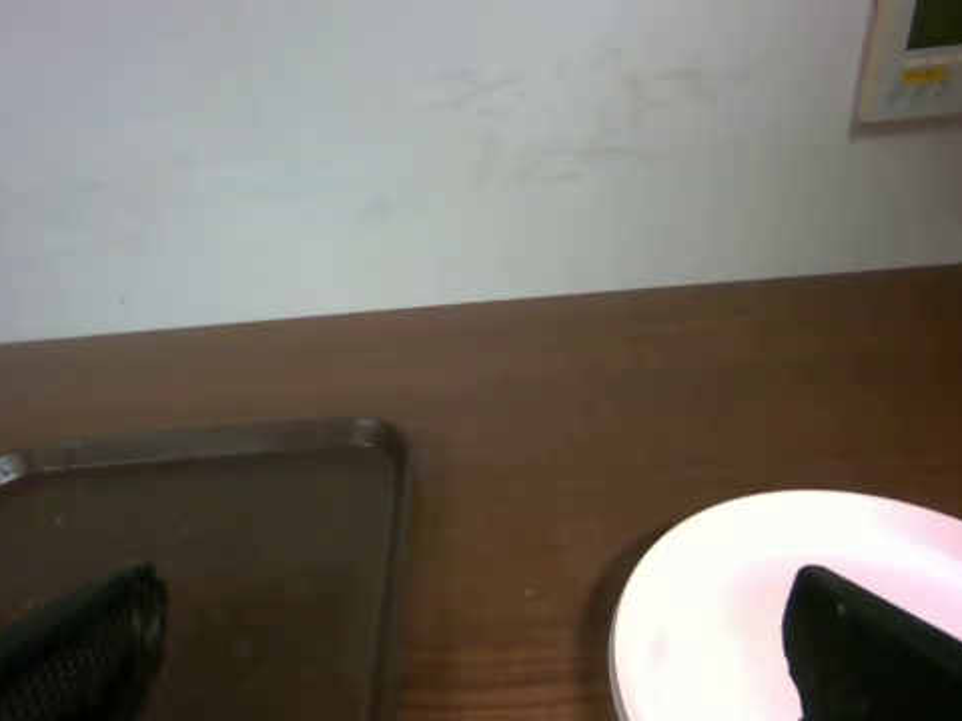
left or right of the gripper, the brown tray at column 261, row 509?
Left.
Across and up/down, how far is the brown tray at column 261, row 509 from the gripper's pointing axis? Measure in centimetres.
Left: 12.6 cm, down: 17.1 cm.
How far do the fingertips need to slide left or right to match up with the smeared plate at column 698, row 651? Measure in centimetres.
Right: 9.6 cm.
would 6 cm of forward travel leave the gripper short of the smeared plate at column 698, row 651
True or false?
True.
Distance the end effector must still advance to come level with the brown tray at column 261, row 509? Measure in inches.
9.5 in.
